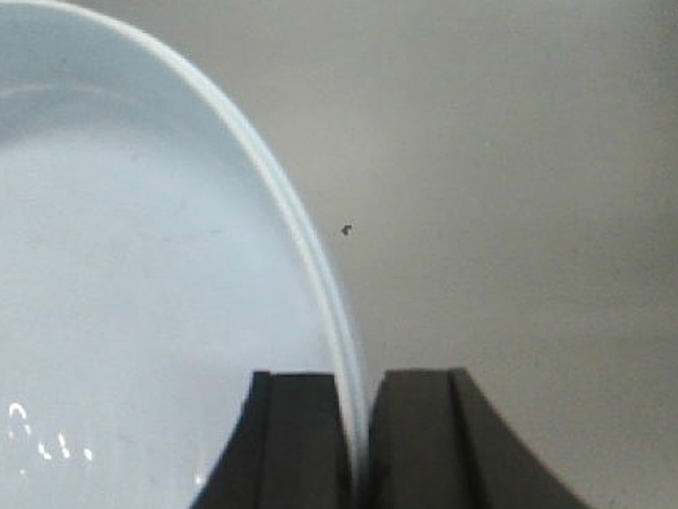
> Say the depth of pixel (492, 282). (Unit: metres)
1.33 m
> Camera distance of pixel (631, 180) in metres?
1.40 m
> Estimate the distance from the camera to pixel (353, 476). (Unit: metres)
0.09 m
> Please determine how far apart pixel (353, 476) and pixel (492, 282) are. (Unit: metres)
1.26 m
> Please report the distance between the lens and pixel (300, 494). (Unit: metres)
0.09 m
